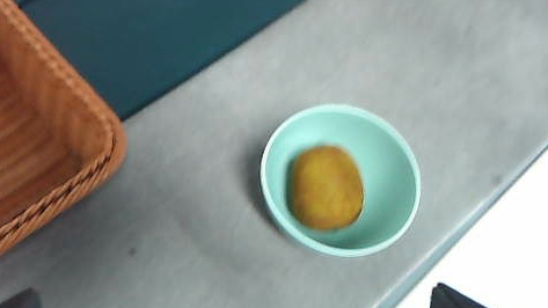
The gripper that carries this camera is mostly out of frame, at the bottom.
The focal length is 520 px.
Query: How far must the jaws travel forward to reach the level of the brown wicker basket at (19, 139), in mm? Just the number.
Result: 308
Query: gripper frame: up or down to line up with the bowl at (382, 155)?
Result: down
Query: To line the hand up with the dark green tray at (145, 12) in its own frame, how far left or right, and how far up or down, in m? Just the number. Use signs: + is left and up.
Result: 0.090, 0.040
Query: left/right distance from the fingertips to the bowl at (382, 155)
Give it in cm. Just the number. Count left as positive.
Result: -11.6
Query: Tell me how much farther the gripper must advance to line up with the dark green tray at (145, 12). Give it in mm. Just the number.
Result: 421
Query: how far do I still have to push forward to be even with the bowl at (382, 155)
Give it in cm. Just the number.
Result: 29.9
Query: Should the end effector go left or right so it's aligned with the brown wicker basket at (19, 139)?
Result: left
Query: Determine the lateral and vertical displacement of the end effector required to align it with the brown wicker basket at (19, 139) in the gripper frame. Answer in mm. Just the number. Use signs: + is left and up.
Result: 180, -53
